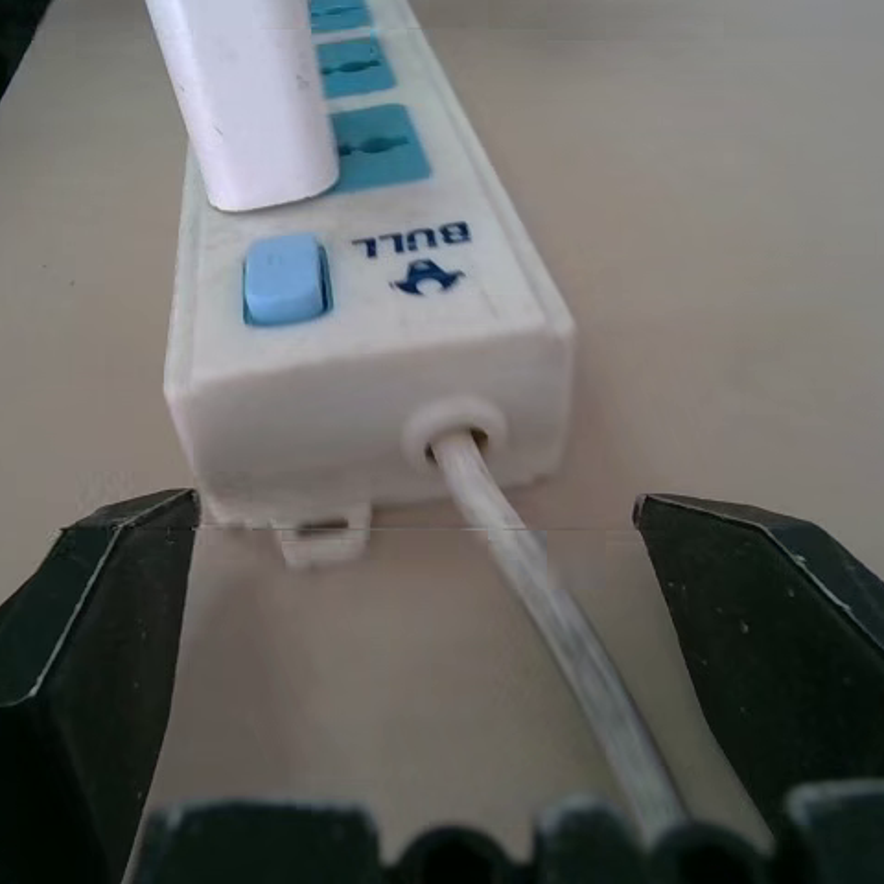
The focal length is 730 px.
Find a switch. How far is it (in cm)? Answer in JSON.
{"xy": [286, 280], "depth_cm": 10.8}
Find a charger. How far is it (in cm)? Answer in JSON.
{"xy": [240, 100], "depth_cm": 11.9}
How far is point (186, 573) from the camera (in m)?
0.097
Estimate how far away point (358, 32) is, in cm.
18.4
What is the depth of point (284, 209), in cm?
13.0
